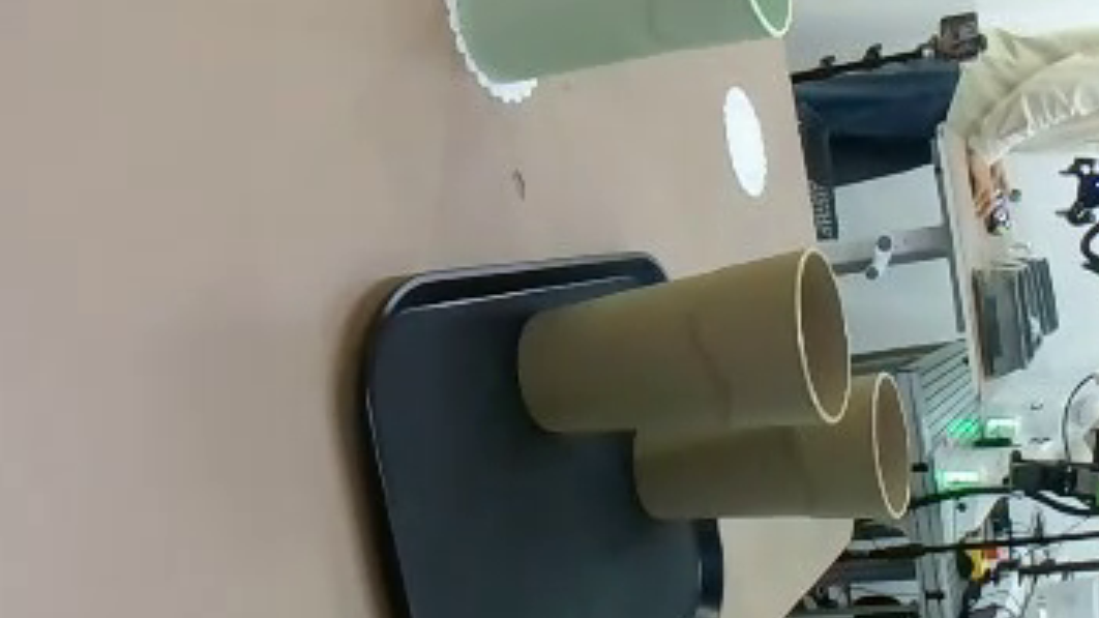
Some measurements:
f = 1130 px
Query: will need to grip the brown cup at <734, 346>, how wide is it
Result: 0.073 m
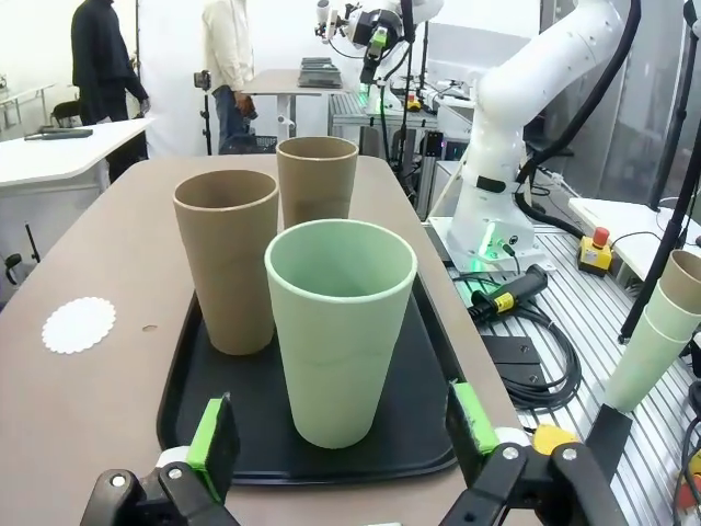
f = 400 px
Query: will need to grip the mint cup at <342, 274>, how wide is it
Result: 0.074 m
